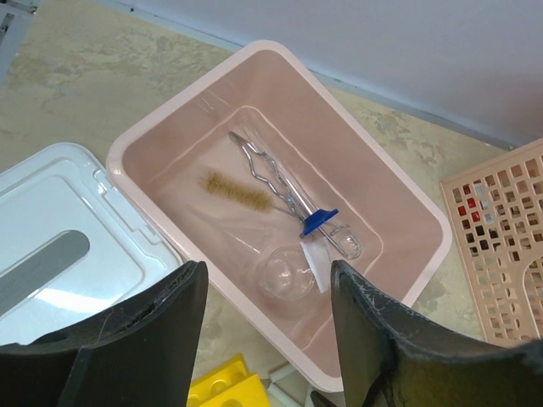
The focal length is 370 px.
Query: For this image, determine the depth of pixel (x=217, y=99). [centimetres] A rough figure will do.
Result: ~38 cm
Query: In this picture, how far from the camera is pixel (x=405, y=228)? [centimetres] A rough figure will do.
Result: ~41 cm
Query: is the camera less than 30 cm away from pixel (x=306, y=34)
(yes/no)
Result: no
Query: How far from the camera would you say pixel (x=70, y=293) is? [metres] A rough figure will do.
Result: ~0.38 m
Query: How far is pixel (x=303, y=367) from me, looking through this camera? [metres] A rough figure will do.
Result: ~0.30 m
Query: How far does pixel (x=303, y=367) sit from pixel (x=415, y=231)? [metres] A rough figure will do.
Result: ~0.20 m
